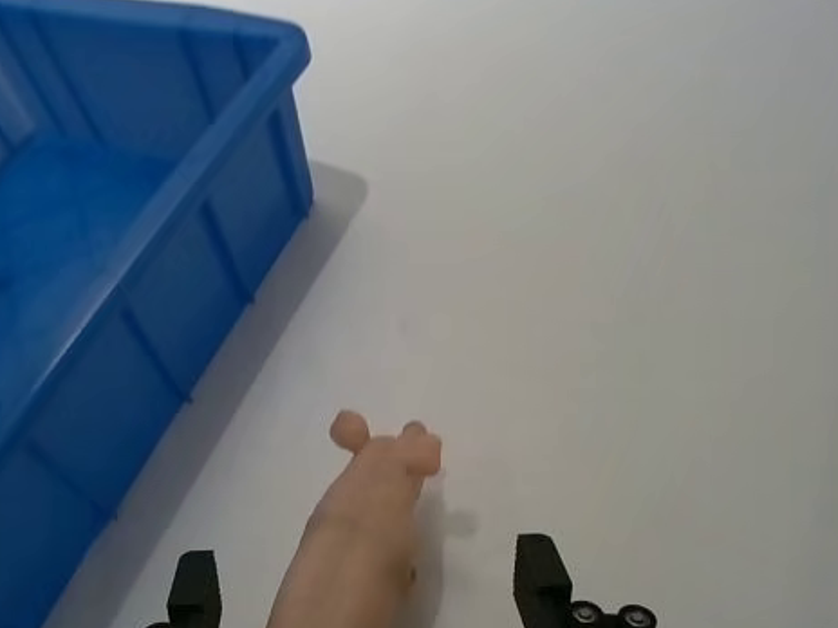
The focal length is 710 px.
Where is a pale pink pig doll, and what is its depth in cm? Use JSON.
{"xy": [353, 540], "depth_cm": 16.9}
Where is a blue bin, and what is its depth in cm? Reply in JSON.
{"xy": [223, 204], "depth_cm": 23.5}
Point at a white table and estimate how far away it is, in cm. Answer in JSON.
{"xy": [676, 221], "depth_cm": 27.0}
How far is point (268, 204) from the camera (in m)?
0.265
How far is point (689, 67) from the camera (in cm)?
31.3
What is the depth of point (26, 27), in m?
0.292
